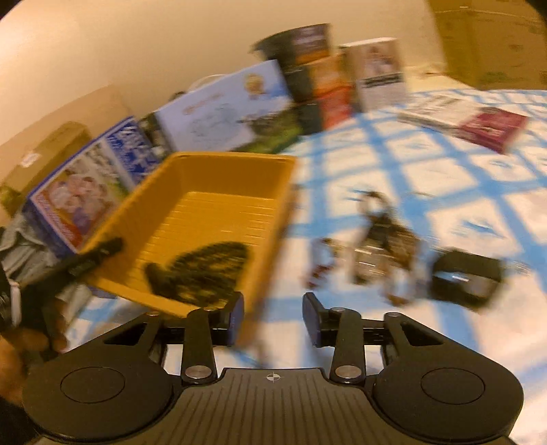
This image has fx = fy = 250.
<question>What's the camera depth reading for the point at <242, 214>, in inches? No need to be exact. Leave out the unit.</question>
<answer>15</answer>
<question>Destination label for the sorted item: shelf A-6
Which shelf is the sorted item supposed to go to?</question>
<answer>The sorted item should go to shelf A-6.</answer>
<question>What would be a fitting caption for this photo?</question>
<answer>Gripper above a cluttered table</answer>
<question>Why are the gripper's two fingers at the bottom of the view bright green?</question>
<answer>They aren't green; the gripper's fingers are black.</answer>
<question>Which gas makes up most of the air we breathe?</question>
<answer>Nitrogen</answer>
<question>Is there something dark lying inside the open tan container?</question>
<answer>Yes, a dark object is lying inside it.</answer>
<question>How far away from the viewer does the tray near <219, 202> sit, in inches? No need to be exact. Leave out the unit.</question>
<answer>16</answer>
